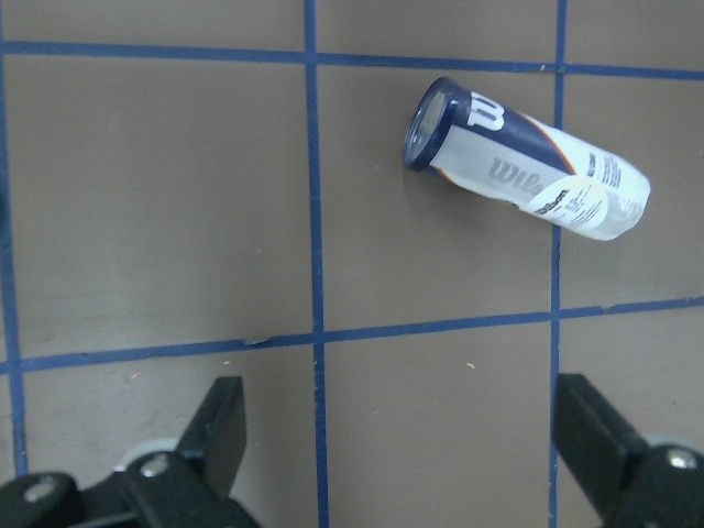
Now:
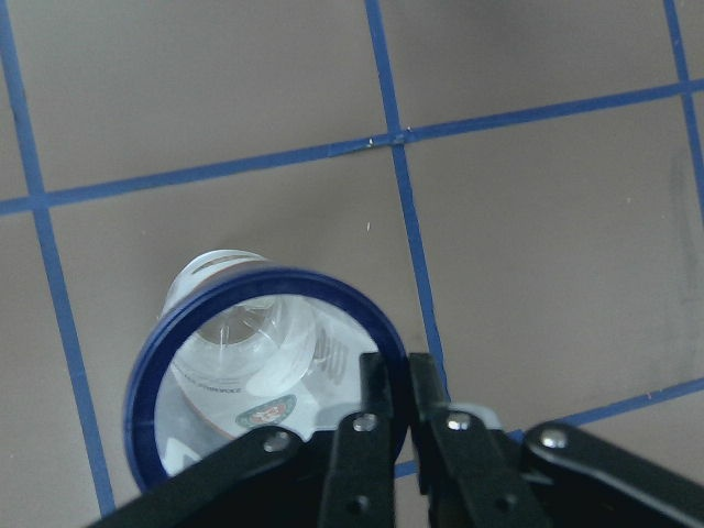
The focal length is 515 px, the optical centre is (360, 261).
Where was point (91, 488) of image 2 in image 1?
[307, 285]
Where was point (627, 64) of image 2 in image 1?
out of view
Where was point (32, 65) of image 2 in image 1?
out of view
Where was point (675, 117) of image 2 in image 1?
out of view
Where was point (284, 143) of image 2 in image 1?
[482, 57]
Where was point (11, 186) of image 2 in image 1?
[289, 45]
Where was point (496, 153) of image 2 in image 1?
[621, 99]
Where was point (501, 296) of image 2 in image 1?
hidden
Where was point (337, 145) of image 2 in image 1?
[517, 68]
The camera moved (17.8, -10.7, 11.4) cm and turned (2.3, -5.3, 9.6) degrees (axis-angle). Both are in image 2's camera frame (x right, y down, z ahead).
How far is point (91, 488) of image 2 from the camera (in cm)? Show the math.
In image 1: (307, 285)
Lens distortion: small
Without the rotation = (307, 285) rotated by (-2.3, 5.3, -9.6) degrees = (361, 310)
Disparity in x = 361 − 91 = 270 px
Pixels from centre = 361 − 360 = 1 px
Depth = (focal length × move right − pixels from centre × move ahead) ÷ disparity = (515 × 17.8 − 1 × 11.4) ÷ 270 = (9167 − 11.4) ÷ 270 = 9155.6 ÷ 270 = 33.9 cm
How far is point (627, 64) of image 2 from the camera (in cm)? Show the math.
In image 1: out of view, so can't triangulate
Estimated depth ≈ 40.3 cm
